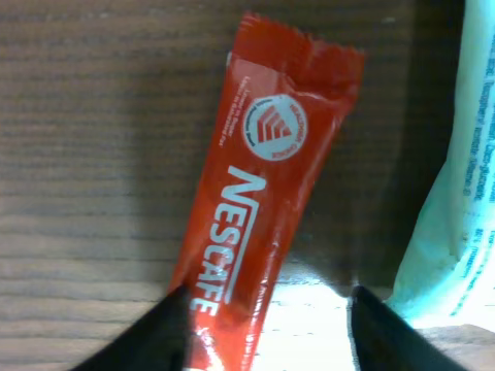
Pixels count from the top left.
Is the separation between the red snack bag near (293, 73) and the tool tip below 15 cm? yes
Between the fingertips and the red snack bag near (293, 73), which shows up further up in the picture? the red snack bag near (293, 73)
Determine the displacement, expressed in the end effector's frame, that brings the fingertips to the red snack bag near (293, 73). 0.7 cm to the right, 6.1 cm up, 1.5 cm forward
